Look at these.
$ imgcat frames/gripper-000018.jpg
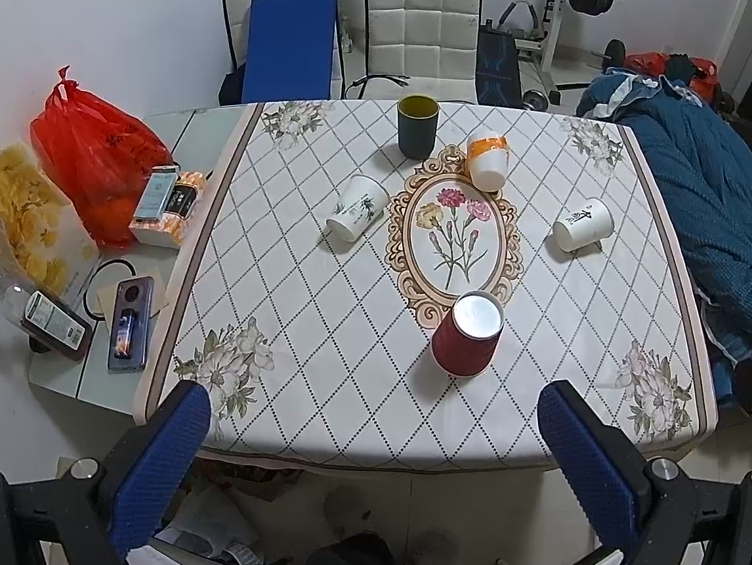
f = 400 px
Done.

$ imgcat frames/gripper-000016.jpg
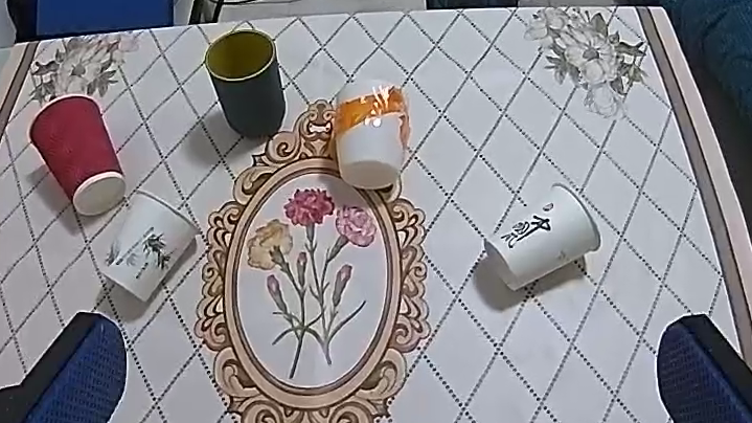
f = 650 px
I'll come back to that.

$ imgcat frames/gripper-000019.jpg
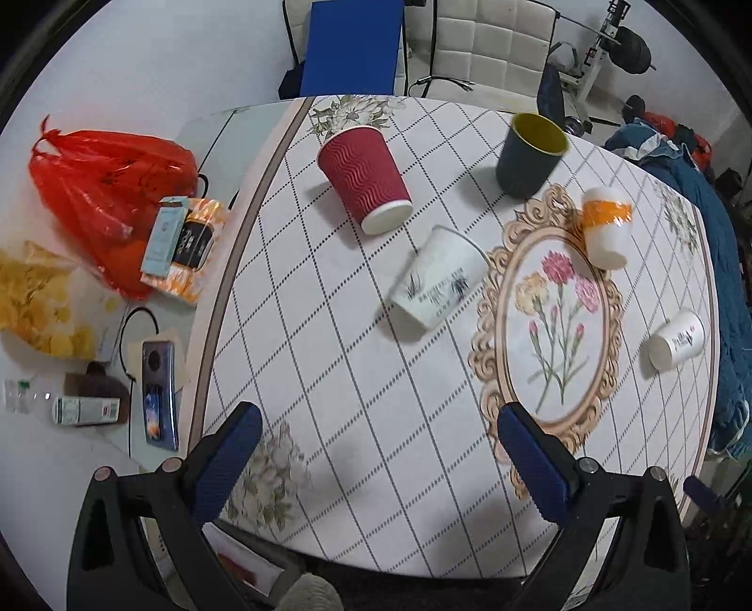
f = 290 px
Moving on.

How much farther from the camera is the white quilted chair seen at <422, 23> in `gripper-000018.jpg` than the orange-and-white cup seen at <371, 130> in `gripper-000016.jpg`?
24.1 inches
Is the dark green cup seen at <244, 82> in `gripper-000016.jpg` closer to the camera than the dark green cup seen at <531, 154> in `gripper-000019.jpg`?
no
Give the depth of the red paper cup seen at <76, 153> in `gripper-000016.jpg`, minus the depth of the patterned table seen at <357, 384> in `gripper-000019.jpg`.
12.0 inches
